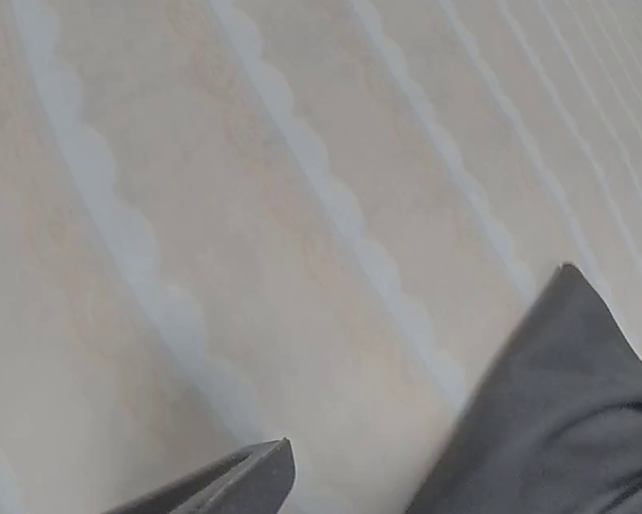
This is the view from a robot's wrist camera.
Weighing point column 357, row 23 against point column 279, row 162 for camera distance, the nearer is point column 279, row 162.
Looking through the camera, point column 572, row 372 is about 19cm away.
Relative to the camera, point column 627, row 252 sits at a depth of 28cm.
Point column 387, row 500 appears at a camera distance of 15cm.
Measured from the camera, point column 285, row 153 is 17cm away.
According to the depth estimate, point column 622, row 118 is 34cm from the camera.
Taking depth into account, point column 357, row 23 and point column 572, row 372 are 22cm apart.
